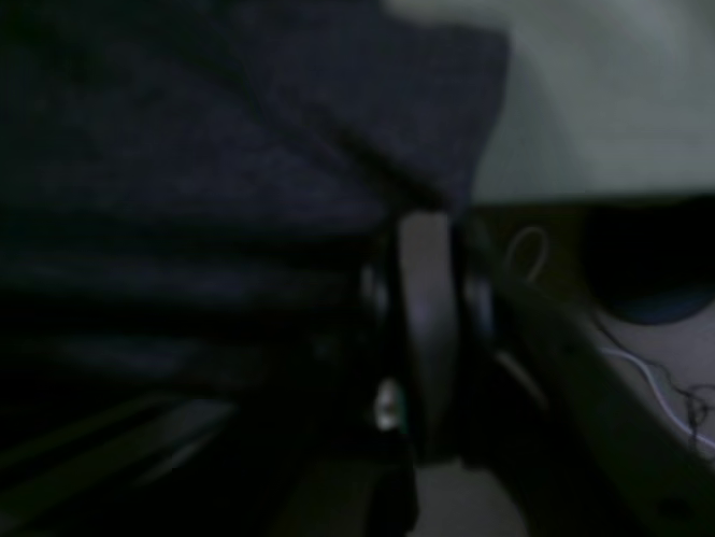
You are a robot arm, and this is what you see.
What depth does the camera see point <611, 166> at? Roughly 16.0 cm.
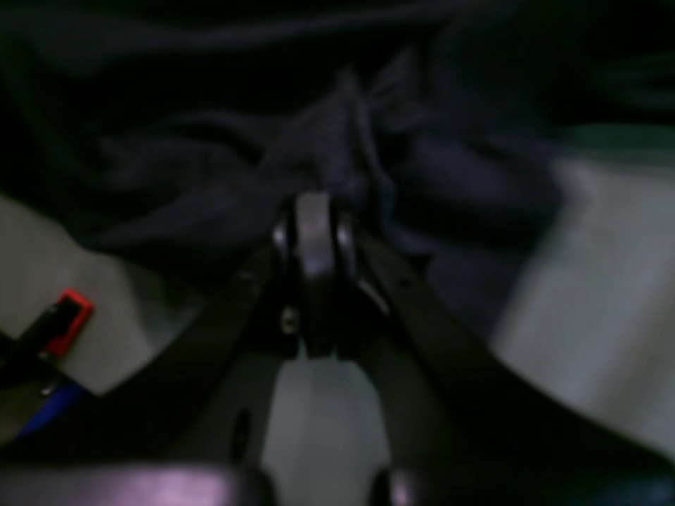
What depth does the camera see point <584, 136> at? Roughly 17.0 cm.
